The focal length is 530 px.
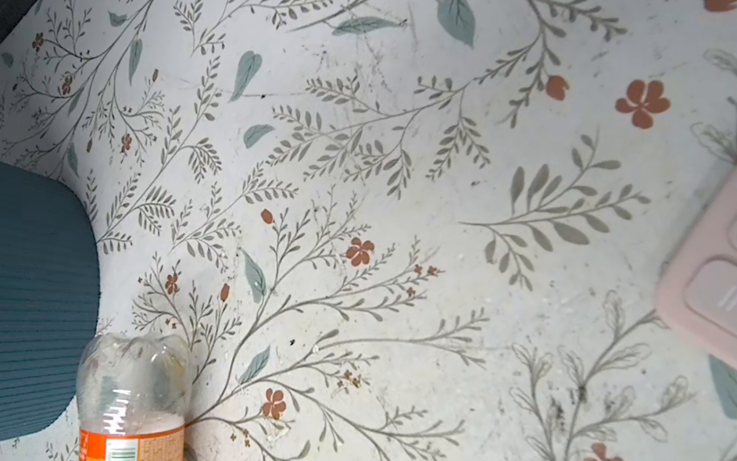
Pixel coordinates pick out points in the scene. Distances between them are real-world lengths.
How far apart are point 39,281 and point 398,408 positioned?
24.7 centimetres

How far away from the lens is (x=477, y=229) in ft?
0.775

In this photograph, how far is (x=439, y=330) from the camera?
23.7cm

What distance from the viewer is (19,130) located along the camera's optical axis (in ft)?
1.473

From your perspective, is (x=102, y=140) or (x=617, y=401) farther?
(x=102, y=140)

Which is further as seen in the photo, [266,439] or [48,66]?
[48,66]

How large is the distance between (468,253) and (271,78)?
154 millimetres

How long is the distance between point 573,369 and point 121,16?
0.384 metres

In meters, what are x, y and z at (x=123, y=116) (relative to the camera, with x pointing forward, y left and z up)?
(0.374, 0.183, 0.080)

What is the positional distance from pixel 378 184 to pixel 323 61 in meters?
0.077

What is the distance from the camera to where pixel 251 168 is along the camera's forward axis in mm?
305

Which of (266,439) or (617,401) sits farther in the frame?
(266,439)

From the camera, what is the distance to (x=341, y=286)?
0.264m

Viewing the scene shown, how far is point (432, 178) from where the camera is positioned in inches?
9.82

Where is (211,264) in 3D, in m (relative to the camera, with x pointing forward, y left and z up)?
(0.310, 0.097, -0.020)

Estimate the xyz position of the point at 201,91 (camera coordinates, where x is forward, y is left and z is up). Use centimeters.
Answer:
(33.6, 11.1, 8.5)

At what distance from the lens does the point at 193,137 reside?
33.3 centimetres

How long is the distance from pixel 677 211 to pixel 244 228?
207 millimetres

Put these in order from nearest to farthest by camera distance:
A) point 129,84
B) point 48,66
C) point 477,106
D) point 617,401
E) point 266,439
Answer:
point 617,401 → point 477,106 → point 266,439 → point 129,84 → point 48,66

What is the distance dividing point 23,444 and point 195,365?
0.208 m

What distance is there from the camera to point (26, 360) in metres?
0.314

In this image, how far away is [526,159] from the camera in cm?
23.1

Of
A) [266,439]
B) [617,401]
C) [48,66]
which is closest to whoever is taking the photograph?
[617,401]
